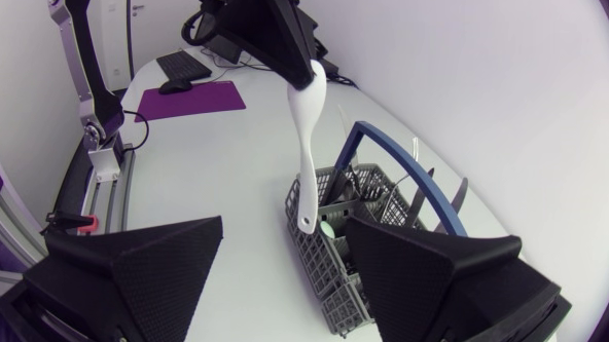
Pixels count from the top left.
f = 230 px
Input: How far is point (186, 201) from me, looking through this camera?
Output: Close to 39.1 centimetres.
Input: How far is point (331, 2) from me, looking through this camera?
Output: Close to 102.5 centimetres.
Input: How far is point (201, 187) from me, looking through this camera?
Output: Close to 42.4 centimetres.
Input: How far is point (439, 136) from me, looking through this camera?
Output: Close to 70.9 centimetres.
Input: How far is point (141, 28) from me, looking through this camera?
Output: Close to 174.6 centimetres.
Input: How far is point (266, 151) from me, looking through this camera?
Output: Close to 54.9 centimetres.
